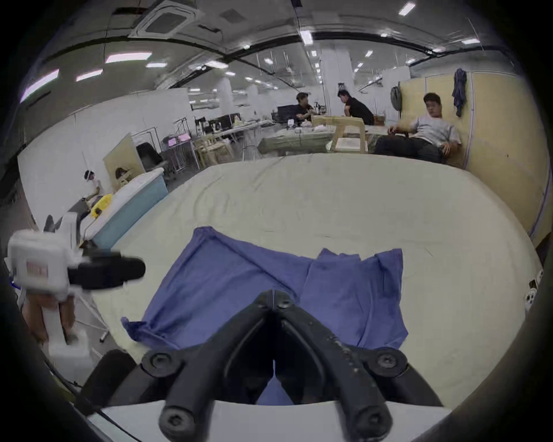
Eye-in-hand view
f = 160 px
In the real scene, the spot at [279, 167] and the spot at [342, 123] are separated by 68.0 cm, point to point.
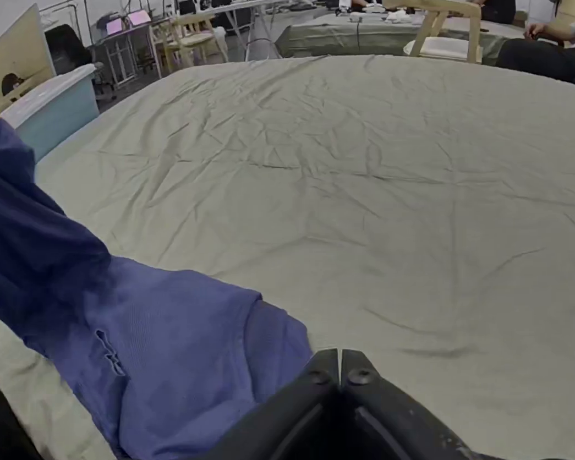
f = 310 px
In the real scene, the spot at [510, 395] and the spot at [358, 312] are separated by 14.2 cm, point to point.
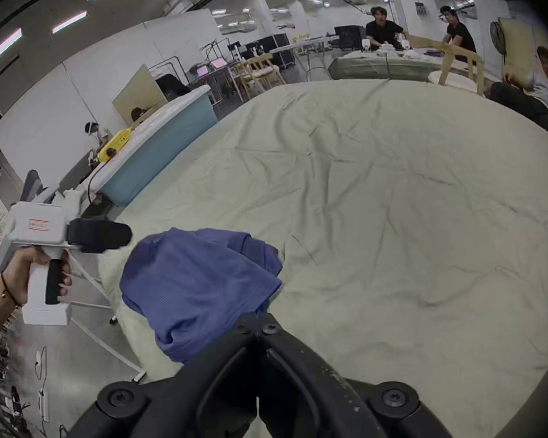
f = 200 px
In the real scene, the spot at [274, 257] and the spot at [116, 91] are separated by 508.6 cm, point to point.
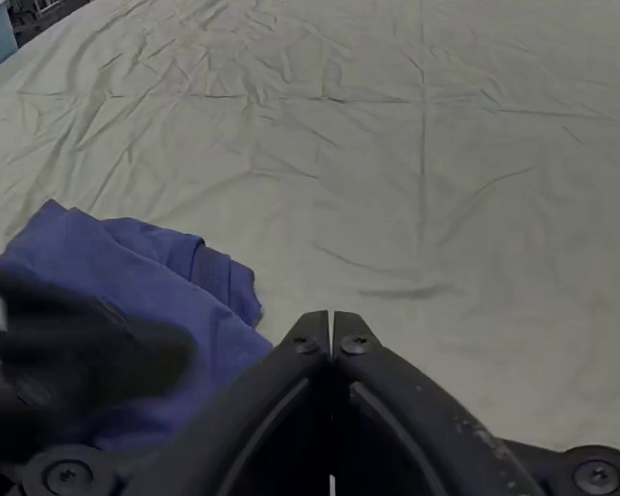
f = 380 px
In the real scene, the spot at [387, 393] and the spot at [341, 11] are separated by 65.4 cm, point to point.
